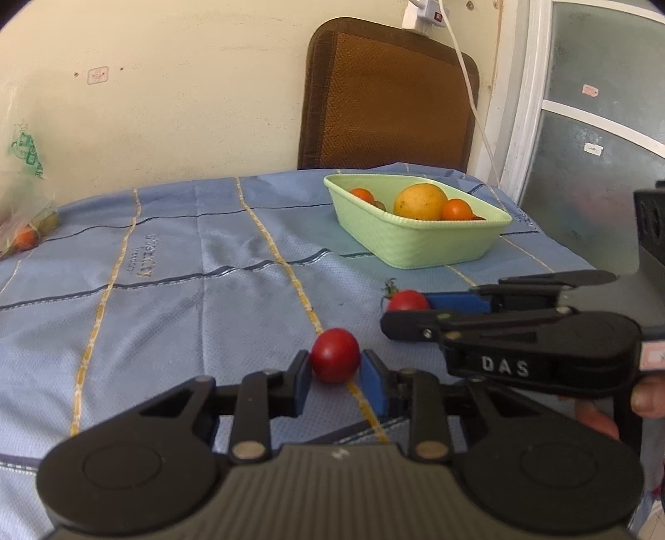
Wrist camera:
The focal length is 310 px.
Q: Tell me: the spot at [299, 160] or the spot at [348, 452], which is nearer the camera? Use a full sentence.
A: Between the spot at [299, 160] and the spot at [348, 452], the one closer to the camera is the spot at [348, 452].
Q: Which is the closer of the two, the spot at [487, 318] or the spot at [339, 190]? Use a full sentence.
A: The spot at [487, 318] and the spot at [339, 190] differ in depth, and the closer of them is the spot at [487, 318].
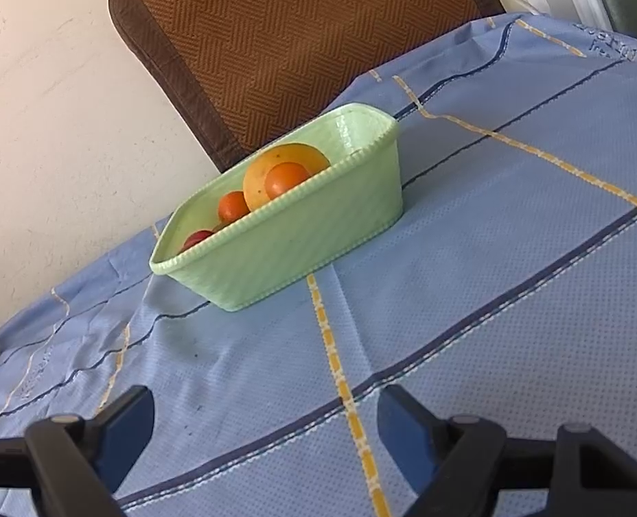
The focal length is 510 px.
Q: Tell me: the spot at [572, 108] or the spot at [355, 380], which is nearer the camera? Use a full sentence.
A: Between the spot at [572, 108] and the spot at [355, 380], the one closer to the camera is the spot at [355, 380].
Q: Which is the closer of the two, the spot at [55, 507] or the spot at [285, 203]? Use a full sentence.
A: The spot at [55, 507] and the spot at [285, 203] differ in depth, and the closer of them is the spot at [55, 507].
